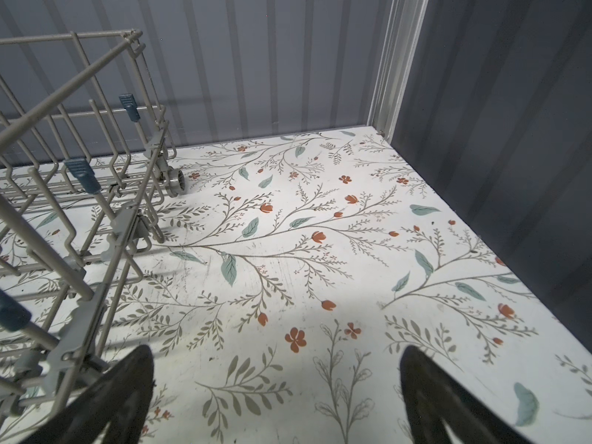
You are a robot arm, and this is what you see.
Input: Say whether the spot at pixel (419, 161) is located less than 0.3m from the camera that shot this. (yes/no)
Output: no
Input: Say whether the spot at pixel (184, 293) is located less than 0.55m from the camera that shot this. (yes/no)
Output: yes
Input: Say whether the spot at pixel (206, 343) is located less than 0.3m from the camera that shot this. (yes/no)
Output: yes
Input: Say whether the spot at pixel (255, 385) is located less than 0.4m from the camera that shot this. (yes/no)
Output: yes
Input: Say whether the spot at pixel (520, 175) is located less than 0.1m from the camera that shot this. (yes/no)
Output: no
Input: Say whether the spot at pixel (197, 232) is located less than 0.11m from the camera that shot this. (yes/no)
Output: no
